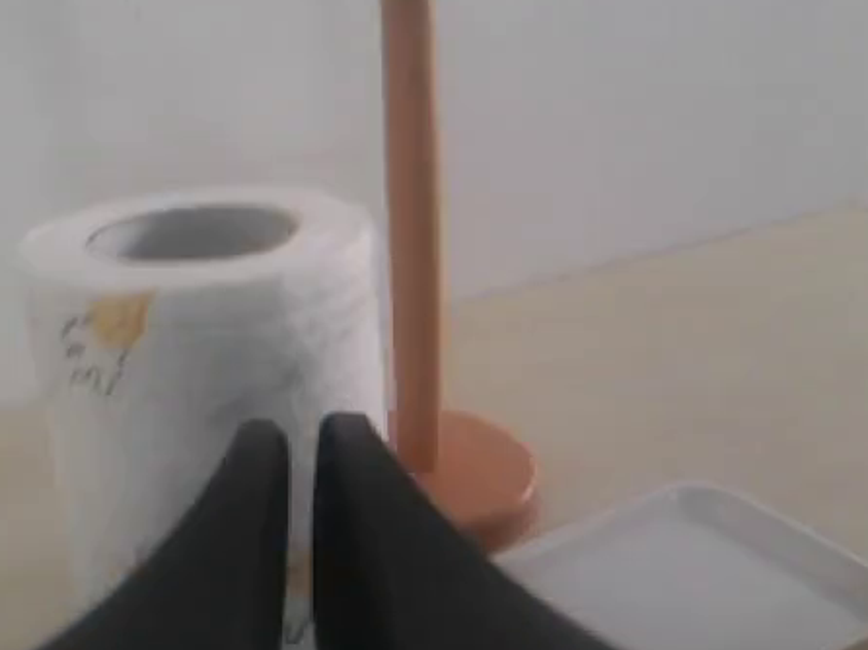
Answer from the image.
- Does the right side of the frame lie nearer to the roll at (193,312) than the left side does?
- no
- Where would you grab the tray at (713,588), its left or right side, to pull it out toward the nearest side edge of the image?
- right
